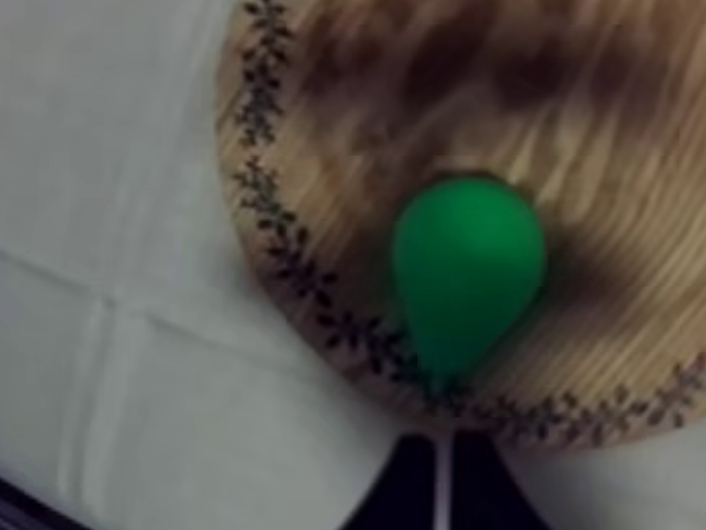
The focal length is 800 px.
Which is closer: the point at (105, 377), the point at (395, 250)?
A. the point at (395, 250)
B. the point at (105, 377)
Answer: A
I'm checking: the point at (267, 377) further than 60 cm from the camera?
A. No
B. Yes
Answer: A
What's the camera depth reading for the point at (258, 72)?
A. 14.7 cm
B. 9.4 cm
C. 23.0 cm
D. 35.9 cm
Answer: D
